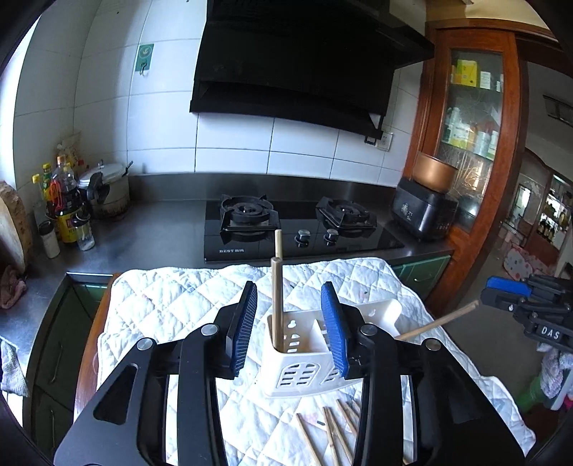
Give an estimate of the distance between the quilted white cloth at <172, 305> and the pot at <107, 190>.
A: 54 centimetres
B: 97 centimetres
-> A
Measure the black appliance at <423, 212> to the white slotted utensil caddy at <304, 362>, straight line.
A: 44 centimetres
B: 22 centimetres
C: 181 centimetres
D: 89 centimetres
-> D
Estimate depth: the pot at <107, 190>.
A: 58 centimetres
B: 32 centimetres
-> A
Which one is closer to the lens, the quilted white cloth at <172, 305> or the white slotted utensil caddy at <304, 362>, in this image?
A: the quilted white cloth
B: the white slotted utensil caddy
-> B
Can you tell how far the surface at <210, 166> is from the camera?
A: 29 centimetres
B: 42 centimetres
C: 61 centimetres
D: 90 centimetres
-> D
